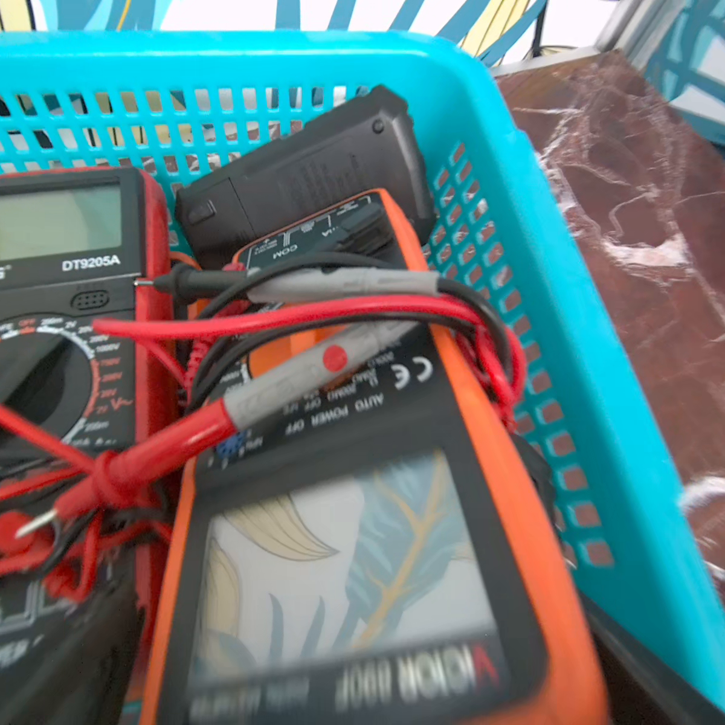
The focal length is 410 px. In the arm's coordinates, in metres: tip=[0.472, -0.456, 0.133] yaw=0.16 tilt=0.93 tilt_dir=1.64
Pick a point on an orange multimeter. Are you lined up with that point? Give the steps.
Orange multimeter: at (351, 502)
Spot straight below the gripper: (334, 590)
Gap right in the image ≈ 0.001 m
Gap up in the image ≈ 0.015 m
Image right, in the arm's axes = (cos(yaw), sin(yaw)) = (cos(0.16), sin(0.16)) = (0.987, 0.159)
Image up, in the arm's axes = (-sin(yaw), cos(yaw)) = (-0.159, 0.987)
Move = gap right × image right + gap up × image up = 0.001 × (0.987, 0.159) + 0.015 × (-0.159, 0.987) = (-0.001, 0.015) m
Target = tip + move = (0.472, -0.456) + (-0.001, 0.015) = (0.471, -0.441) m
Distance to move = √((-0.001)² + 0.015²) = 0.015 m
Lined up (within 0.02 m)? 0.015 < 0.02, so yes
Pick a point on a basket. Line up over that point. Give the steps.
Basket: at (602, 314)
Spot straight below the gripper: (334, 590)
Gap right in the image ≈ 0.090 m
Gap up in the image ≈ 0.076 m
Image right, in the arm's axes = (cos(yaw), sin(yaw)) = (cos(0.16), sin(0.16)) = (0.987, 0.159)
Image up, in the arm's axes = (-sin(yaw), cos(yaw)) = (-0.159, 0.987)
Move = gap right × image right + gap up × image up = 0.090 × (0.987, 0.159) + 0.076 × (-0.159, 0.987) = (0.077, 0.089) m
Target = tip + move = (0.472, -0.456) + (0.077, 0.089) = (0.549, -0.367) m
Distance to move = √(0.077² + 0.089²) = 0.118 m
Lined up already (within 0.02 m)? 0.118 ≥ 0.02, so no
